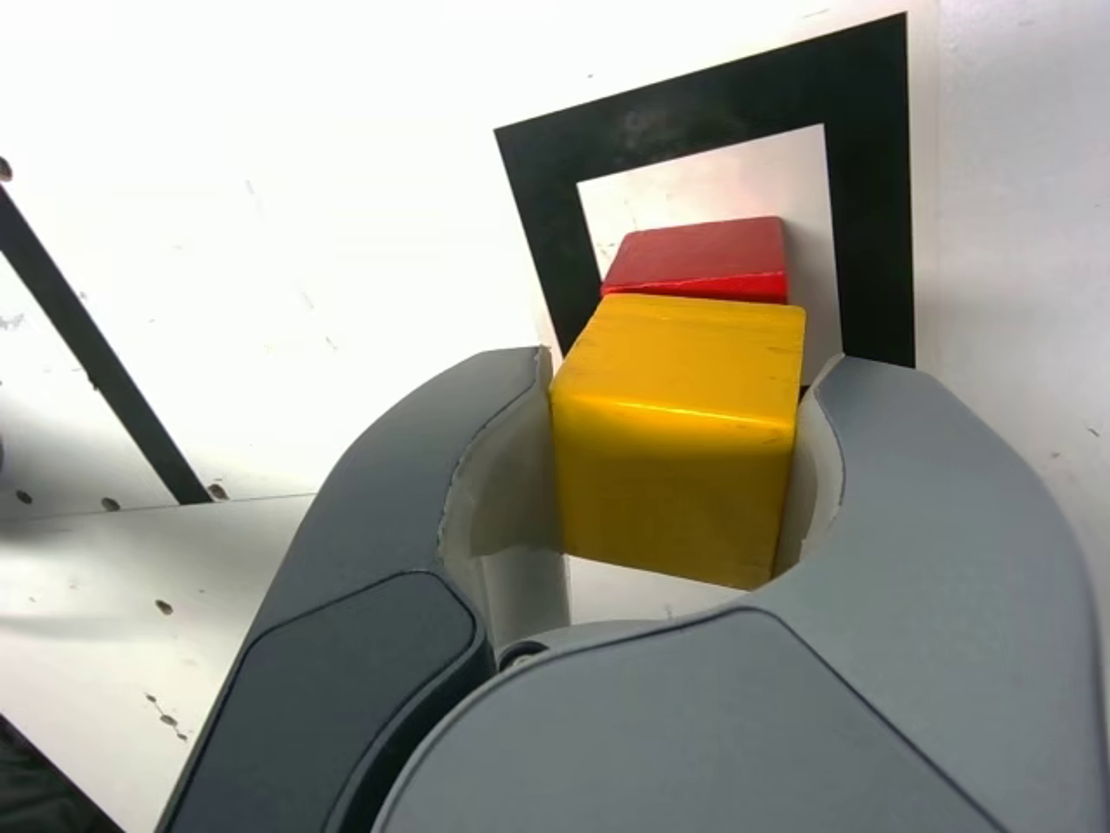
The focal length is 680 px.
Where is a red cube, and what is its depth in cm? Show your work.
Pixel: (734, 259)
Endpoints: (614, 260), (784, 260)
Span in the image = 784 − 614 = 170 px
True span ≈ 3.9 cm
Depth = focal length × true span / span in the image = 680 × 3.9 / 170 = 15.6 cm
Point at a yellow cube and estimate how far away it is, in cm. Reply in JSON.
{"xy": [672, 389], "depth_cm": 10.8}
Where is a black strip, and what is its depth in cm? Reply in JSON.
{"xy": [136, 415], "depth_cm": 26.7}
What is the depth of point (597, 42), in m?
0.160
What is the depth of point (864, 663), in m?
0.057
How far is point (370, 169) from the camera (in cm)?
19.0
